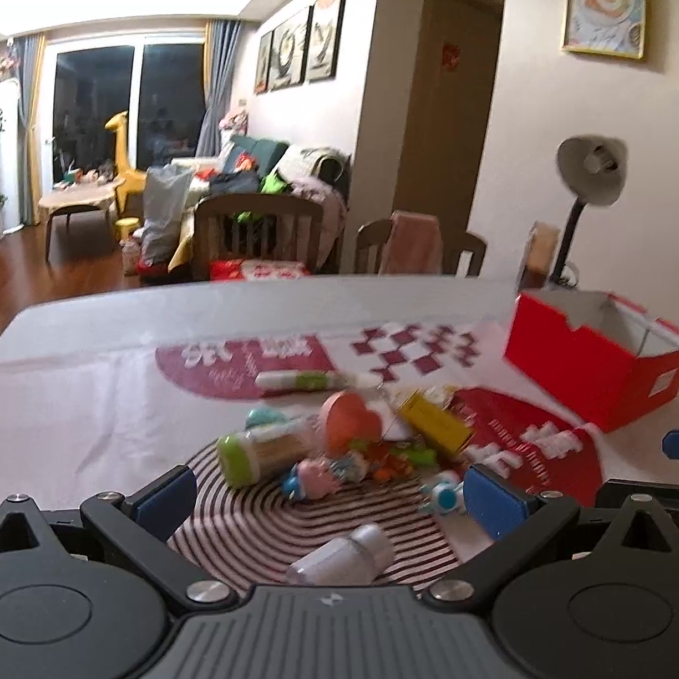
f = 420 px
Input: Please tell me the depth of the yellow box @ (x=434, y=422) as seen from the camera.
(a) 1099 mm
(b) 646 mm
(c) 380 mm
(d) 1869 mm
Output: c
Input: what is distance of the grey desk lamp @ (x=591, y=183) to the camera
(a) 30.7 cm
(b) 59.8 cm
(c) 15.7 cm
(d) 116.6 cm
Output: b
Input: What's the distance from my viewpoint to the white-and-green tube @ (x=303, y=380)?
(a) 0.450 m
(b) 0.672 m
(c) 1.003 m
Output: a
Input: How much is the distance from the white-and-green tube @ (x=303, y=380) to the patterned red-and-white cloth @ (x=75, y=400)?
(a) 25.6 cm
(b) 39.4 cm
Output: a
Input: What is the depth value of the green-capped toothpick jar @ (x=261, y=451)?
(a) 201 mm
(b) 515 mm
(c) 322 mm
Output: c
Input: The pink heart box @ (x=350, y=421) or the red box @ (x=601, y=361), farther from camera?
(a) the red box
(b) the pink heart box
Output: a
